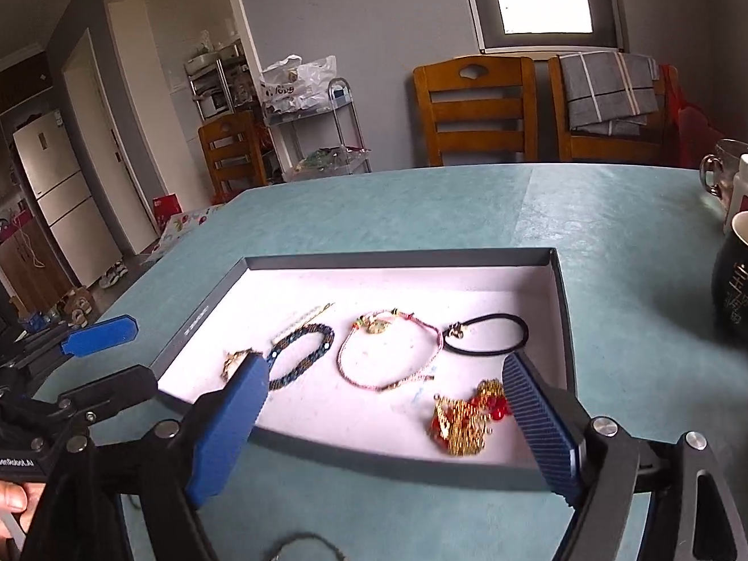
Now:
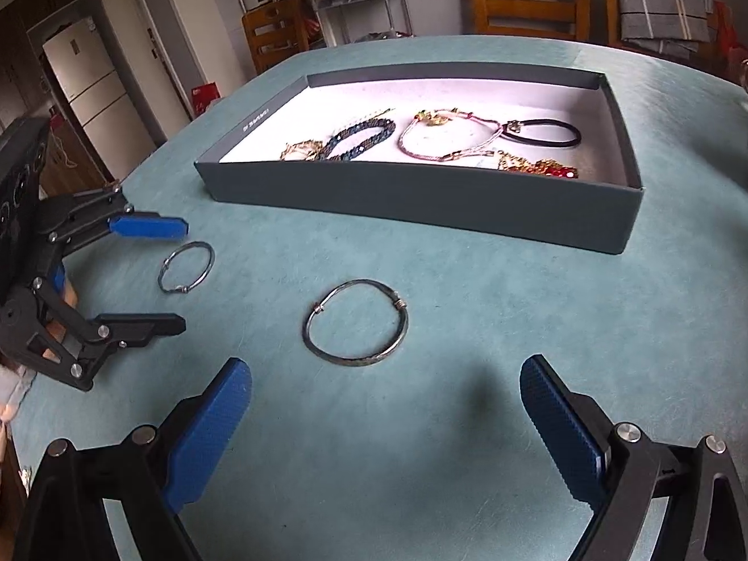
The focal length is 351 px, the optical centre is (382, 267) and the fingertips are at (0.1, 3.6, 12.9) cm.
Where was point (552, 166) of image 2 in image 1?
[493, 394]
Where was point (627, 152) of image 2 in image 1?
[570, 370]
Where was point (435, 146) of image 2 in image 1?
[374, 366]
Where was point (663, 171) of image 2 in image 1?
[619, 359]
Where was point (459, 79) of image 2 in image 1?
[400, 269]
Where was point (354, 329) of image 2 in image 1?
out of view
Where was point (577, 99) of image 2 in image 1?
[525, 278]
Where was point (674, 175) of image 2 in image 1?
[631, 359]
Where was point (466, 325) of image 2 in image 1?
out of view
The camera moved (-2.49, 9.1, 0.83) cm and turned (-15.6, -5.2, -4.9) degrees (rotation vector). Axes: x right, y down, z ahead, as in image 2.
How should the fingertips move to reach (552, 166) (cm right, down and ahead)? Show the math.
Match in image 1: (493, 394)
Lens distortion: too large to triangulate
Estimated depth ≈ 19.2 cm
Right of the camera ≈ 10.5 cm
Down from the camera ≈ -6.2 cm
Offset = (right, down, depth) - fingertips = (10.5, -6.2, 19.2) - (0.1, 3.6, 12.9) = (10.4, -9.8, 6.3) cm
Would the fingertips close on that exact spot? no
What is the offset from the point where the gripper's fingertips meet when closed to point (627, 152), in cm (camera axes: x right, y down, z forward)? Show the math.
Match in image 1: (570, 370)
Lens distortion: too large to triangulate
Estimated depth ≈ 14.6 cm
Right of the camera ≈ 13.1 cm
Down from the camera ≈ -6.2 cm
Offset = (right, down, depth) - fingertips = (13.1, -6.2, 14.6) - (0.1, 3.6, 12.9) = (13.0, -9.8, 1.7) cm
Would the fingertips close on that exact spot? no
